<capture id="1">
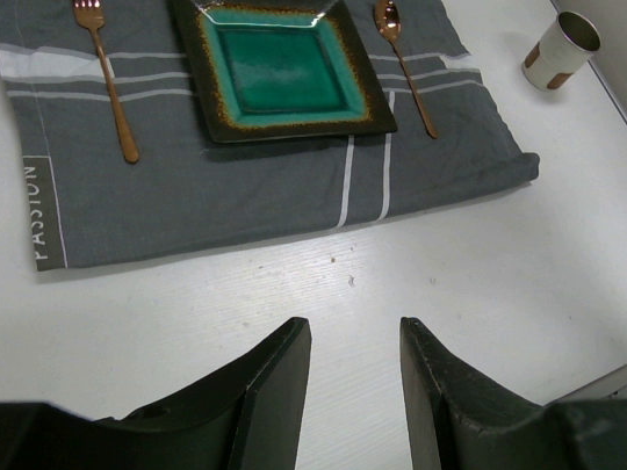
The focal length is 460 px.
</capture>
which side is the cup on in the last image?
right
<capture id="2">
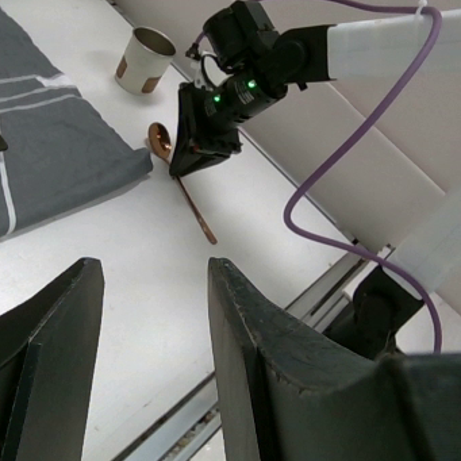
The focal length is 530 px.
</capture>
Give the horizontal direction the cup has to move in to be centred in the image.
right
